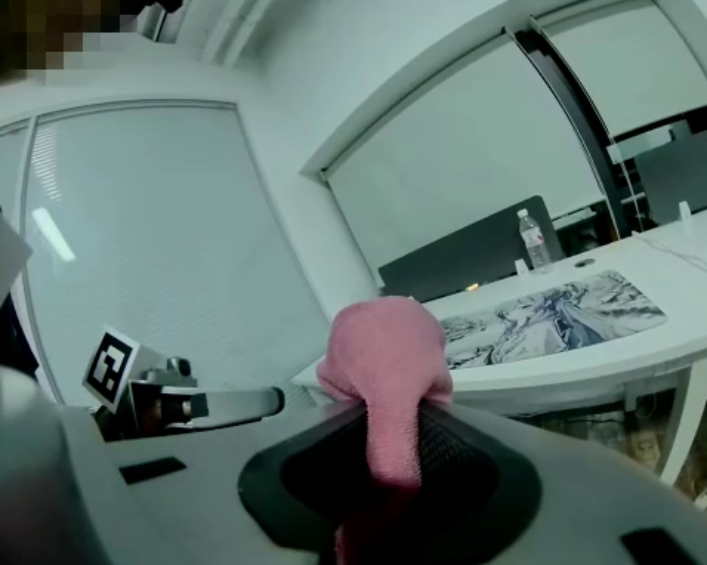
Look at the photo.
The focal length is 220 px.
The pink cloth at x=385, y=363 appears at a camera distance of 10.5cm.
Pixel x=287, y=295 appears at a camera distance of 111.7cm.
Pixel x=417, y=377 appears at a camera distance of 10.0cm.
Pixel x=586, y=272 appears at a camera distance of 40.9cm.
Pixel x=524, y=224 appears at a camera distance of 59.4cm.
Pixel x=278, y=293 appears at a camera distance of 109.1cm.
